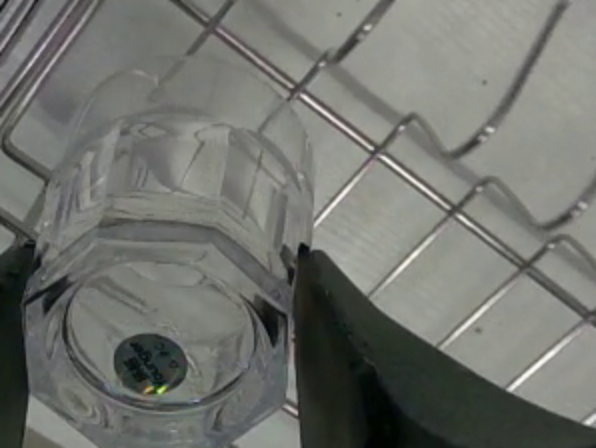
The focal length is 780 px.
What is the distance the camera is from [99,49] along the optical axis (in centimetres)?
22.6

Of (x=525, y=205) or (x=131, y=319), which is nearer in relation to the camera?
(x=131, y=319)

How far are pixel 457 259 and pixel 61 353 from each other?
17.1cm

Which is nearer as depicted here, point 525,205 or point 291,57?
point 291,57

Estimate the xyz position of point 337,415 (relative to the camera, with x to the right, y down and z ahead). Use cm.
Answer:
(0.5, 2.4, 10.3)

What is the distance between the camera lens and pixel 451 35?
0.241m

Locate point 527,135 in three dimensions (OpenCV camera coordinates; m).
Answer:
(0.073, -0.029, 0.258)

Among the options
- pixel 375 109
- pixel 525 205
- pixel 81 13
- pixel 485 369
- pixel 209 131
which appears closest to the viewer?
pixel 209 131

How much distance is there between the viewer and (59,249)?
0.127m

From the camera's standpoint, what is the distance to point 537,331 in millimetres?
290

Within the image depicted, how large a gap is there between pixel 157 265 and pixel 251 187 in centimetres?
3.0

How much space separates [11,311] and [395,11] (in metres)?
0.158

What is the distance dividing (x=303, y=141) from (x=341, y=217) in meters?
0.031

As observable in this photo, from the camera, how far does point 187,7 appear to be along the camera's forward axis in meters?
0.225

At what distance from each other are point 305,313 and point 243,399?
2.0 centimetres

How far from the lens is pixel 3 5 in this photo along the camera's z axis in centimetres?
21.7

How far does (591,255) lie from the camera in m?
0.280

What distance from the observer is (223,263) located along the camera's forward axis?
5.03 inches

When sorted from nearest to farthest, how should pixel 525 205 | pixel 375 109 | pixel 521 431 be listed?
pixel 521 431 < pixel 375 109 < pixel 525 205

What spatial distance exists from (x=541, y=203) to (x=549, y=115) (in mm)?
30

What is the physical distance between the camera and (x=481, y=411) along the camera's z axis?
3.11 inches

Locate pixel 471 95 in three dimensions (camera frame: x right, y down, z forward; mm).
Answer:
(54, -41, 250)

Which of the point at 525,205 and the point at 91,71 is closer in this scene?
the point at 91,71
